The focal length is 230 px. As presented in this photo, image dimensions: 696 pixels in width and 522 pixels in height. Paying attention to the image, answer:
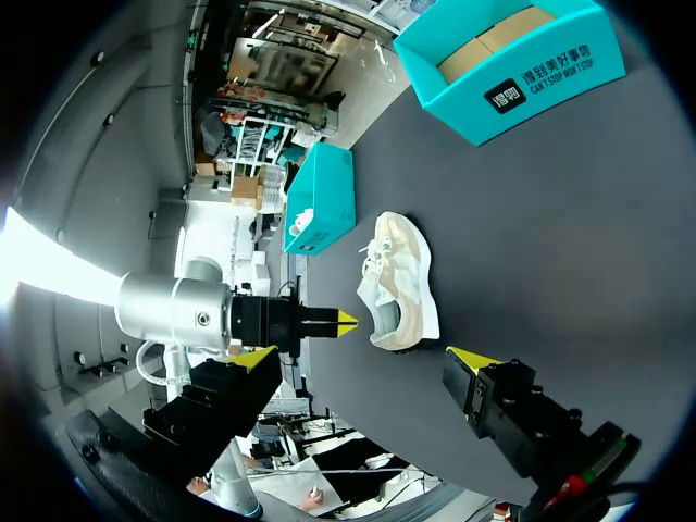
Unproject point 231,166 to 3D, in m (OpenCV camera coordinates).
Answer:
(-2.708, -2.065, 3.786)

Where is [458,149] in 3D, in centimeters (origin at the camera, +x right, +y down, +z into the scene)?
(18.2, -22.7, 36.9)

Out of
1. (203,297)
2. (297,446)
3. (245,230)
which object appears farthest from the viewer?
(245,230)

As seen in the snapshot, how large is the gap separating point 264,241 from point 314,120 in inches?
96.93

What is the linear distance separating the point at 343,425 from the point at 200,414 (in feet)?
7.348

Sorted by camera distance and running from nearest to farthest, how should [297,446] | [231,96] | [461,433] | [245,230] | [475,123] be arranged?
[475,123] → [461,433] → [297,446] → [231,96] → [245,230]

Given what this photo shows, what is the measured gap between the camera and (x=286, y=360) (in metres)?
1.456

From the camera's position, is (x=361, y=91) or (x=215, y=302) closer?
(x=215, y=302)

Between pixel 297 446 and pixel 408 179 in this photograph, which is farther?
pixel 297 446

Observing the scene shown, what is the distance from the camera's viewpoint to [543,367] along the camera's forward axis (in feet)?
0.726

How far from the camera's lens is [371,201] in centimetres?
62.3

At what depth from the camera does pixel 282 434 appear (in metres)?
1.772

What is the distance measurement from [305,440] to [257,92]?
4271 mm

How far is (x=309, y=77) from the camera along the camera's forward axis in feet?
11.269

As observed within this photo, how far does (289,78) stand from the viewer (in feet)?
10.961

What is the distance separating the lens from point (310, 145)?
325.6 centimetres

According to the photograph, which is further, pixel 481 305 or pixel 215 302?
pixel 481 305

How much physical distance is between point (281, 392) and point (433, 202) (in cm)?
289.0

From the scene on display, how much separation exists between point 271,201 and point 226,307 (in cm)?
282.8

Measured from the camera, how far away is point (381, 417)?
519 millimetres

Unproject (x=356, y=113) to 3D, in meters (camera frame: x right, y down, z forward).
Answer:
(-0.093, -2.012, 2.496)

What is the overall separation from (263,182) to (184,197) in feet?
9.559

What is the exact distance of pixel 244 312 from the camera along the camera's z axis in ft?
0.877
